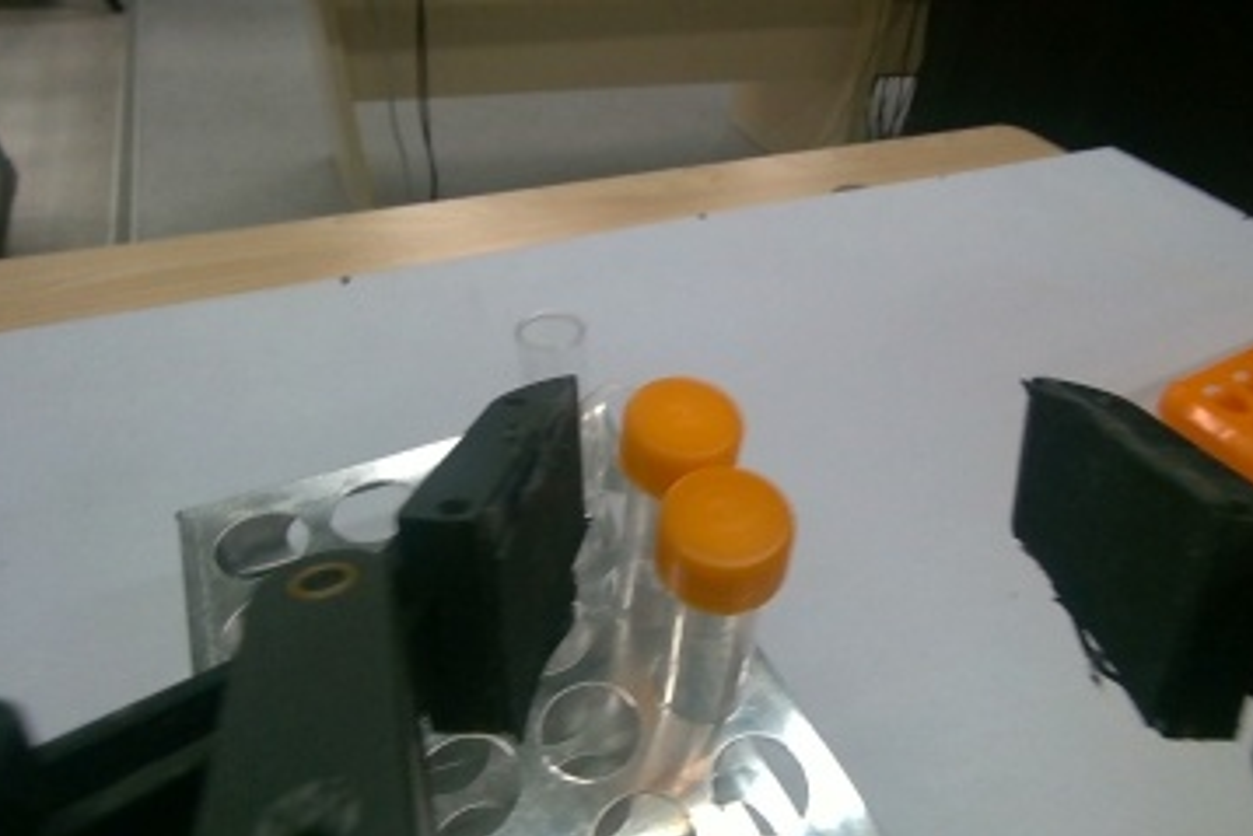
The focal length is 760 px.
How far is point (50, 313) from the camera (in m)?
0.354
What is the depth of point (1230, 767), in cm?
23.2
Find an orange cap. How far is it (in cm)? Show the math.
Position in the image: (726, 529)
Opposite edges: (709, 611), (737, 471)
Size in pixels = sqrt((737 - 709)**2 + (611 - 471)**2) = 143 px
Physical size ~ 2.2 cm
Depth = focal length * physical size / size in pixels = 760 * 2.2 / 143 = 11.7 cm
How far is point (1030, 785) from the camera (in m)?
0.220
